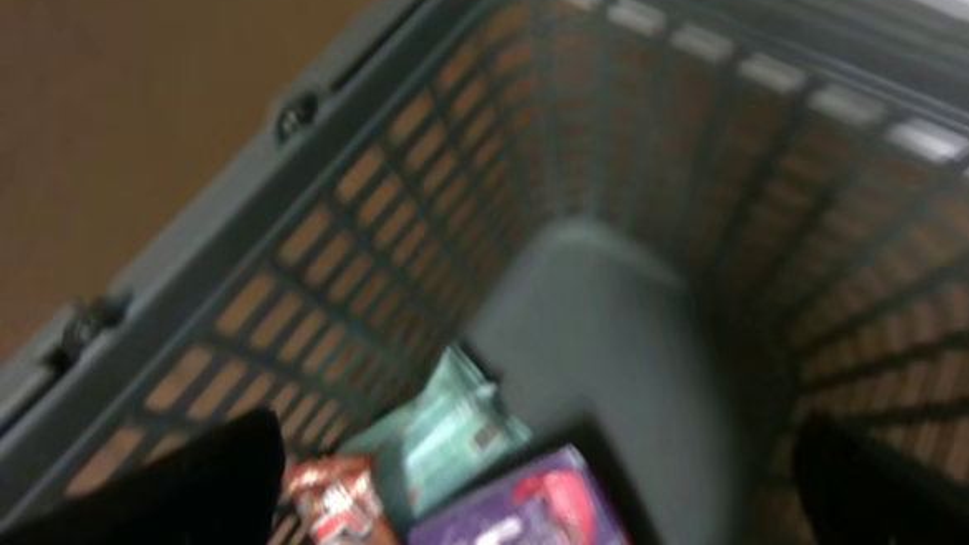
Input: lateral delta fingertips to the purple liner pack
Output: The lateral move that lines the hand up with the purple liner pack is 0.5 cm right.
Input: Along the gripper's pointing direction, would the purple liner pack lie beyond a 24 cm advance? Answer yes or no.
Output: no
Input: Check the wrist cam and decide if the hand goes up or down to aim at the purple liner pack.
Output: In the camera picture, the jaws need to travel toward the purple liner pack by going down.
